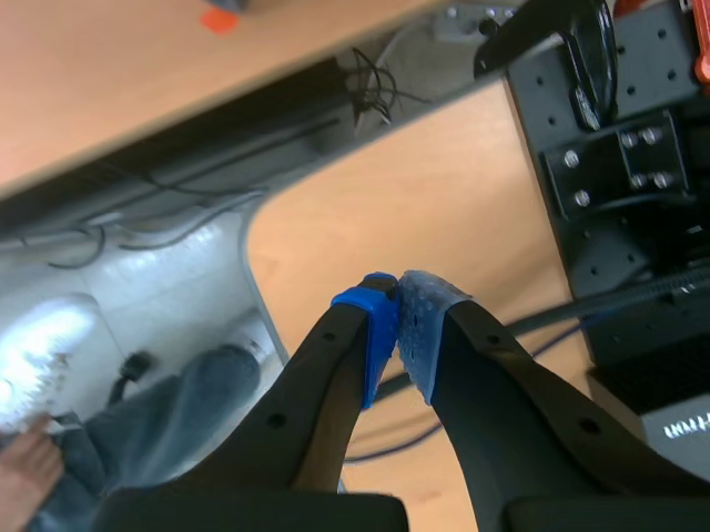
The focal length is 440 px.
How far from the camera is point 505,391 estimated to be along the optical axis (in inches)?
3.10

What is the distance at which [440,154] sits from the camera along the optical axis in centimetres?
33.1

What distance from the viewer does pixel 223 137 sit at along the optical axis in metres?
0.502

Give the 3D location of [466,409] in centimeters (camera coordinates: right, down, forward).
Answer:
(2.3, 2.9, 9.4)

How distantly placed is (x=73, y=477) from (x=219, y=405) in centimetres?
32.9

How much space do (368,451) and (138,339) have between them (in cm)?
93.9

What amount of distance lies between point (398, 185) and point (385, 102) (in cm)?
71.3

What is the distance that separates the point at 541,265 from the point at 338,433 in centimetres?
30.4

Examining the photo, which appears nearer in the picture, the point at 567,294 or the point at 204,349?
the point at 567,294

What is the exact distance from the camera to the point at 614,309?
0.344m

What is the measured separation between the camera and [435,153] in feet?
1.087

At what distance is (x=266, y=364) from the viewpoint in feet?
3.627

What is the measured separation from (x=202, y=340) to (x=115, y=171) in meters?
0.689

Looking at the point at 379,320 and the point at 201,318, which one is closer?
the point at 379,320

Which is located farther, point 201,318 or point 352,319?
point 201,318

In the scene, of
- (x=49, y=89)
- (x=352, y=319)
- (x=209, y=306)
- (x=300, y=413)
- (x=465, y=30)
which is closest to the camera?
(x=300, y=413)

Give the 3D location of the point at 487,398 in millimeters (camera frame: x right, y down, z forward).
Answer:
(25, 24, 85)

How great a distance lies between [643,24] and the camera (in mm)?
308

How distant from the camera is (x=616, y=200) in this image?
31.3cm

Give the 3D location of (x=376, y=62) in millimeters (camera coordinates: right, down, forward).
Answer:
(41, -477, 974)

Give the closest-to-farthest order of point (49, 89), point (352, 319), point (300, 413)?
1. point (300, 413)
2. point (352, 319)
3. point (49, 89)

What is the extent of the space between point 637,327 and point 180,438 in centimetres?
78.1

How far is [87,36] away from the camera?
1.079ft
